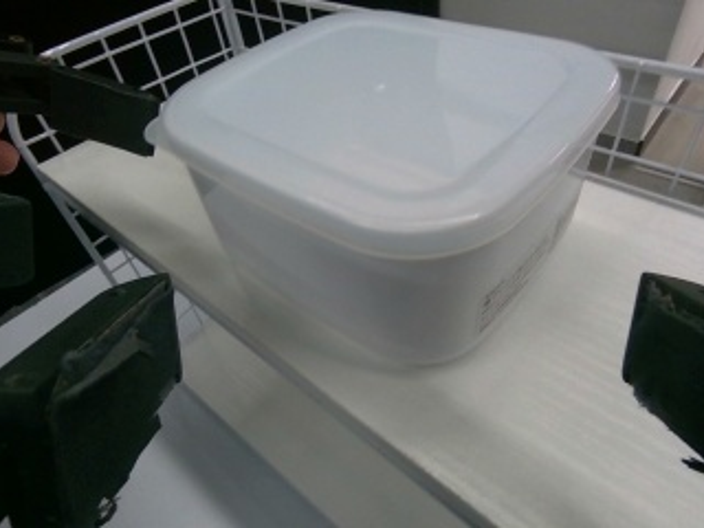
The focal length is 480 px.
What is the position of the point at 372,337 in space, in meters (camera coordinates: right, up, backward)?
(0.007, -0.023, -0.149)

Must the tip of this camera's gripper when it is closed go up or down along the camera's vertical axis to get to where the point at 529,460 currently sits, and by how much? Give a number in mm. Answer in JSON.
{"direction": "down", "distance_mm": 47}

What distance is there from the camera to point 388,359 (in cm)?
15.4

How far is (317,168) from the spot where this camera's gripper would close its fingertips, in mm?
39

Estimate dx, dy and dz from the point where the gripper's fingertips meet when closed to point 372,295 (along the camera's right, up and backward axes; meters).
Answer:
(-0.005, -0.002, -0.021)

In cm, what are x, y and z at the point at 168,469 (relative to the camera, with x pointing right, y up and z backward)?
(-13.3, -14.9, -34.8)

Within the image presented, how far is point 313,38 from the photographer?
0.617ft

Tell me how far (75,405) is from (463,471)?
10.1cm

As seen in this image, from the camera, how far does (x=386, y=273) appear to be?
12.3cm

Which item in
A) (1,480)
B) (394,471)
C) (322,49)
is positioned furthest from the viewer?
(394,471)

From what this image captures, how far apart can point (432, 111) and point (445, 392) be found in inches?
3.35

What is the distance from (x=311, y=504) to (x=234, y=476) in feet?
0.22

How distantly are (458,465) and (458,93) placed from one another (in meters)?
0.11

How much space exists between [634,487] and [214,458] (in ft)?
0.98

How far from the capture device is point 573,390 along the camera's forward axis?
0.462 ft

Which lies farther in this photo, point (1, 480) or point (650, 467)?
point (650, 467)

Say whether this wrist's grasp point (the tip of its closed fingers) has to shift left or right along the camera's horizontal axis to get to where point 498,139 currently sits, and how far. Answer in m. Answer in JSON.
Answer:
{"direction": "right", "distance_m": 0.029}

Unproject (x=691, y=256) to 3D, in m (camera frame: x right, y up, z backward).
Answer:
(0.124, 0.003, -0.172)

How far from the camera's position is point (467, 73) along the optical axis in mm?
156

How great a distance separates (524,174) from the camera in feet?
0.38

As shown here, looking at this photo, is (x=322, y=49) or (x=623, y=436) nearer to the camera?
(x=623, y=436)

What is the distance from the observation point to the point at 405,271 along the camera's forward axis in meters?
0.12

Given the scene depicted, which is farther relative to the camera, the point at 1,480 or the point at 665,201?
the point at 665,201

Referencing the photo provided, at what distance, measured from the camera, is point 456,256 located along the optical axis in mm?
112

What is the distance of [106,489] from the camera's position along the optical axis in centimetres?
6.7

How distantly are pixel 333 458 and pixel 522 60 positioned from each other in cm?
26.9

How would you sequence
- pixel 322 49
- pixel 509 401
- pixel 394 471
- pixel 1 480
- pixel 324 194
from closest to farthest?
pixel 1 480 < pixel 324 194 < pixel 509 401 < pixel 322 49 < pixel 394 471
